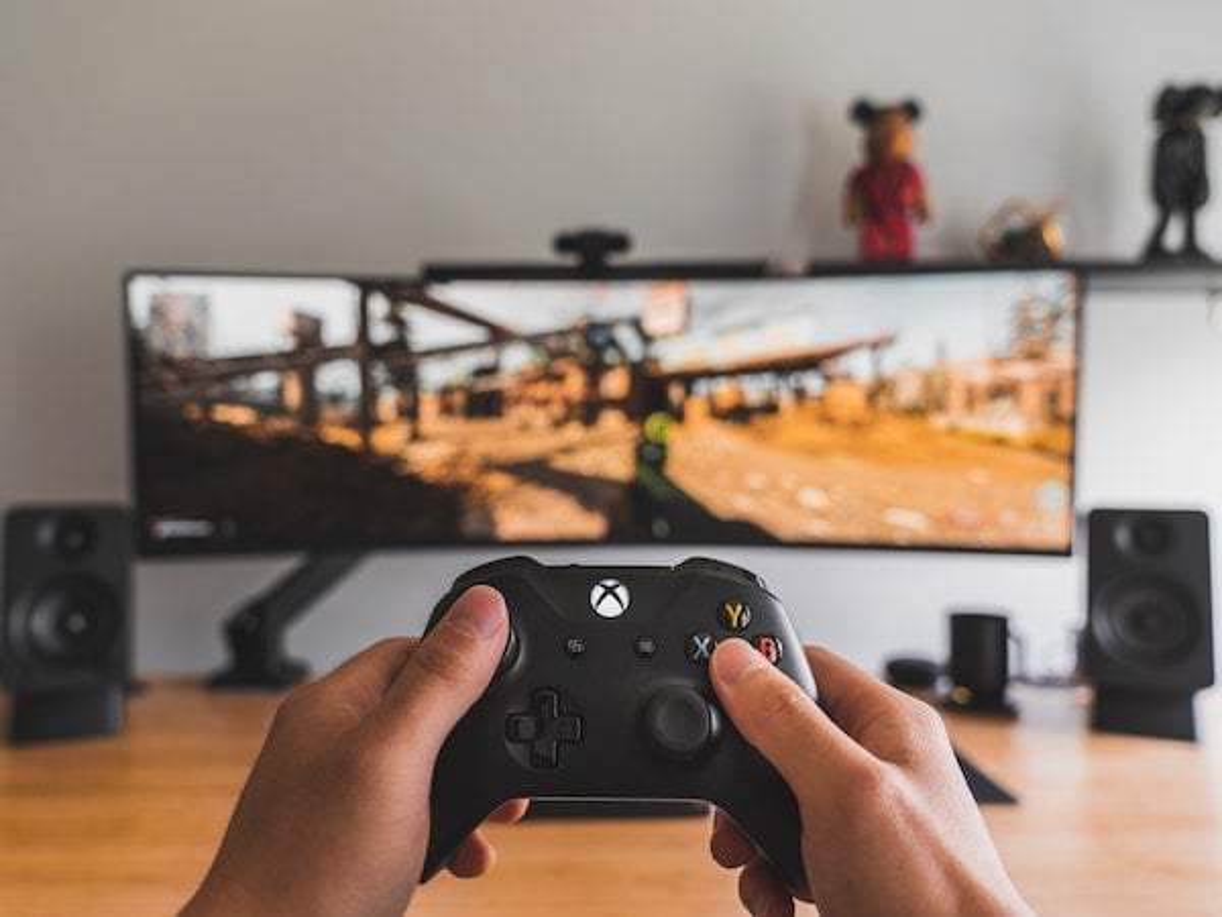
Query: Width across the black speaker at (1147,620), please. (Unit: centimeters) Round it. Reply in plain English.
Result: Width-wise, the black speaker at (1147,620) comes in at 15 centimeters.
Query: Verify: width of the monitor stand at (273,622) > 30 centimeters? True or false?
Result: false
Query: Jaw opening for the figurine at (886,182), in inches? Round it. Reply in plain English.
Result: The width across the figurine at (886,182) works out to 4 inches.
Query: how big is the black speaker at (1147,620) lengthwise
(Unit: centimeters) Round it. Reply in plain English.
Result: The longest measurement of the black speaker at (1147,620) is around 26 centimeters.
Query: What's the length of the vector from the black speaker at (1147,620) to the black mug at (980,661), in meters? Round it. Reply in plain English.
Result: distance from the black speaker at (1147,620) to the black mug at (980,661) is roughly 0.20 meters
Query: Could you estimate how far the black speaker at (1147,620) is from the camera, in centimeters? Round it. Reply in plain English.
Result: In camera coordinates, the black speaker at (1147,620) has a depth of 179 centimeters.
